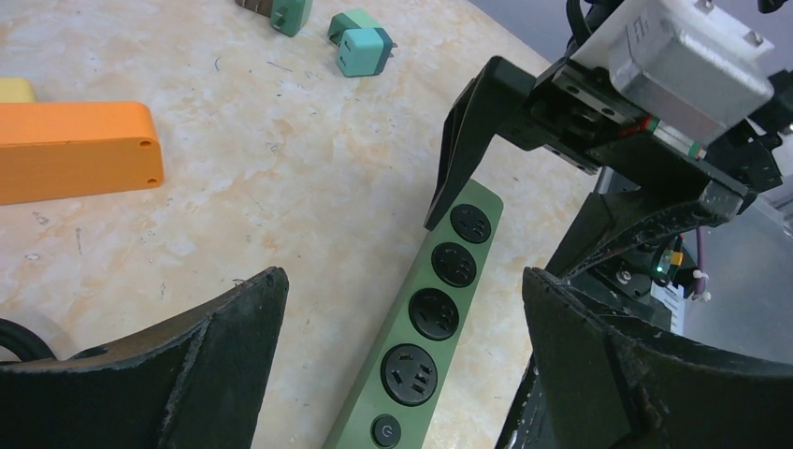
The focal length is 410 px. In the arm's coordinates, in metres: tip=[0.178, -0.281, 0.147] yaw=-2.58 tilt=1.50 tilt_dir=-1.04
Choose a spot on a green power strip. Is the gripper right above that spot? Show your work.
Green power strip: pixel (383, 418)
Where the gripper would land: (327, 374)
Gap right in the image ≈ 0.029 m
Gap up in the image ≈ -0.028 m
Image right, in the arm's axes = (cos(yaw), sin(yaw)) = (cos(-2.58), sin(-2.58)) = (-0.846, -0.533)
Image up, in the arm's axes = (-sin(yaw), cos(yaw)) = (0.533, -0.846)
Move = gap right × image right + gap up × image up = 0.029 × (-0.846, -0.533) + (-0.028) × (0.533, -0.846) = (-0.039, 0.008) m
New position = tip + move = (0.178, -0.281) + (-0.039, 0.008) = (0.139, -0.273) m
Length of the move = √((-0.039)² + 0.008²) = 0.040 m
Lined up (within 0.02 m)? 0.040 ≥ 0.02, so no
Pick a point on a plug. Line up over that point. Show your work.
Plug: pixel (367, 44)
Where the gripper would land: (327, 374)
Gap right in the image ≈ -0.004 m
Gap up in the image ≈ 0.294 m
Image right, in the arm's axes = (cos(yaw), sin(yaw)) = (cos(-2.58), sin(-2.58)) = (-0.846, -0.533)
Image up, in the arm's axes = (-sin(yaw), cos(yaw)) = (0.533, -0.846)
Move = gap right × image right + gap up × image up = -0.004 × (-0.846, -0.533) + 0.294 × (0.533, -0.846) = (0.160, -0.247) m
New position = tip + move = (0.178, -0.281) + (0.160, -0.247) = (0.338, -0.528) m
Length of the move = √(0.160² + (-0.247)²) = 0.294 m
Lined up before the move (within 0.02 m)? 0.294 ≥ 0.02, so no
